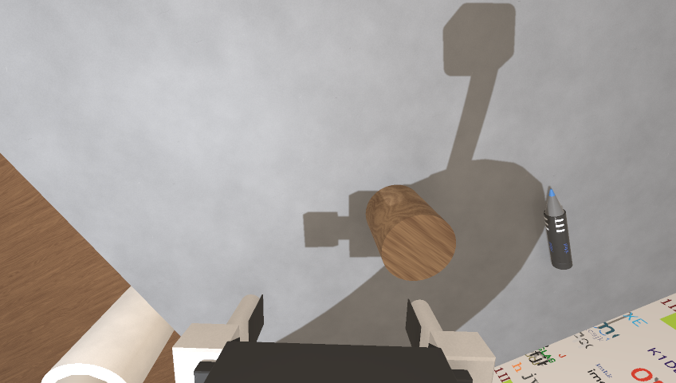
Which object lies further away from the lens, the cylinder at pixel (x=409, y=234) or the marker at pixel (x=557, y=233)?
the marker

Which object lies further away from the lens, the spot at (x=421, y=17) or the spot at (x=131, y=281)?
the spot at (x=131, y=281)

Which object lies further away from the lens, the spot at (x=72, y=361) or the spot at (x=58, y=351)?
the spot at (x=58, y=351)

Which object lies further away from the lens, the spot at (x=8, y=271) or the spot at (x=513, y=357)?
the spot at (x=8, y=271)

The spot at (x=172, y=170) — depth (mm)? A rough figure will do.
238 mm

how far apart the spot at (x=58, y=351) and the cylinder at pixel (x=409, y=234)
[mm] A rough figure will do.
1794 mm

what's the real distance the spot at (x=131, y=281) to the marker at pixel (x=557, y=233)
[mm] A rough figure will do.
435 mm

